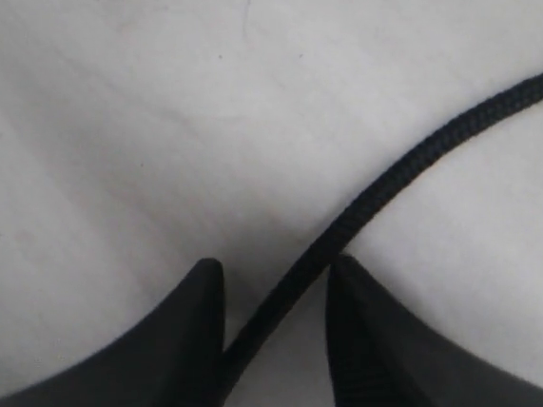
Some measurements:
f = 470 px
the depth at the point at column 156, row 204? Around 13.5cm.
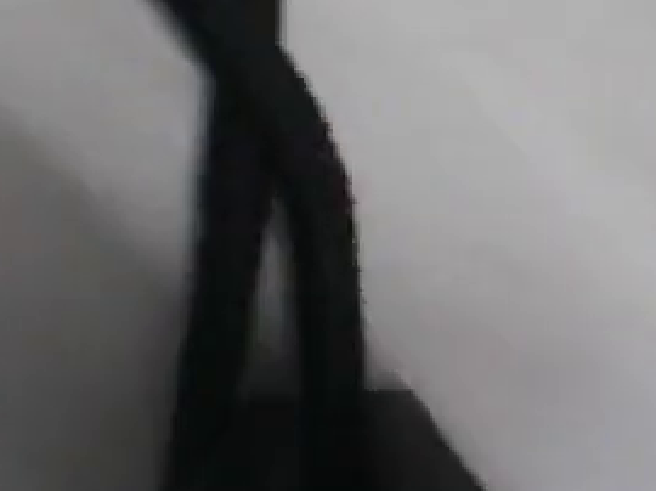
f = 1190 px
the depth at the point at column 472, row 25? Around 12.4cm.
